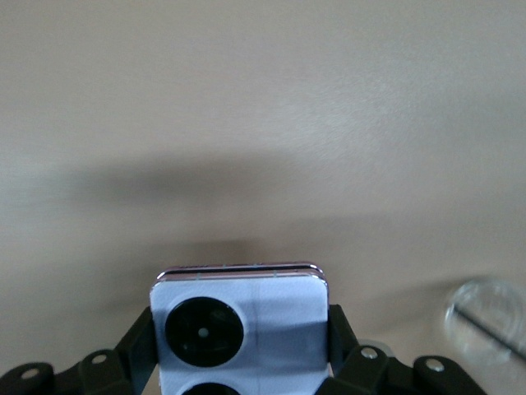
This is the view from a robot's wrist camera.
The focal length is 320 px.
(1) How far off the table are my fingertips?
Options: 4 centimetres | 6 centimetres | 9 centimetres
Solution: 6 centimetres
